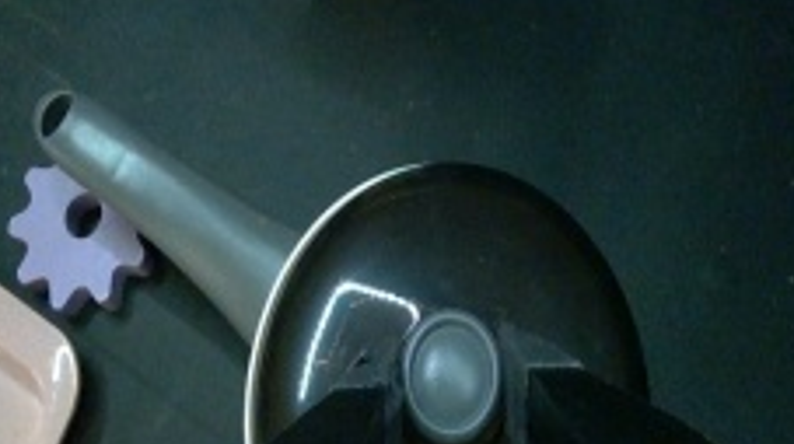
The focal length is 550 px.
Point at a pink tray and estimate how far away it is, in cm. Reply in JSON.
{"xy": [26, 372], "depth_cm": 17.8}
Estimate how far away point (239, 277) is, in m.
0.17
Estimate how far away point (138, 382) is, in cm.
18.4
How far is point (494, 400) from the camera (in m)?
0.12
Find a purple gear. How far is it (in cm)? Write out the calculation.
Position in the image: (78, 249)
Edge pixels: (25, 208), (120, 291)
Apparent size = sqrt((120 - 25)**2 + (291 - 208)**2) = 126 px
Physical size ~ 4.2 cm
Distance from the camera = focal length * physical size / apparent size = 550 * 4.2 / 126 = 18.3 cm
